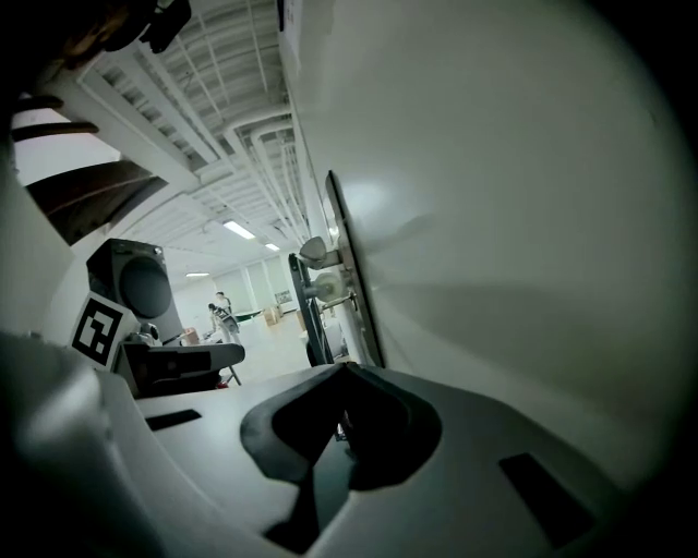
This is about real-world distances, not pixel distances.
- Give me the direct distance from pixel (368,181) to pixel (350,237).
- 10.7 centimetres.
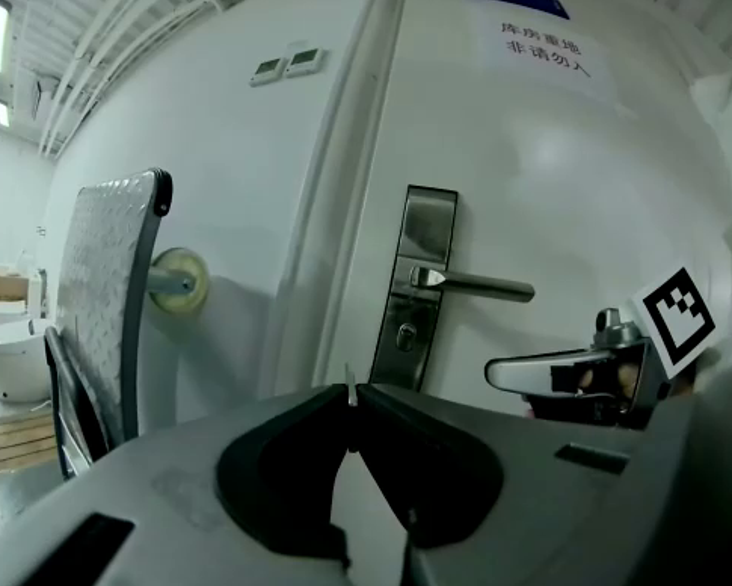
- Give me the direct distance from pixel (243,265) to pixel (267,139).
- 26.5 centimetres.
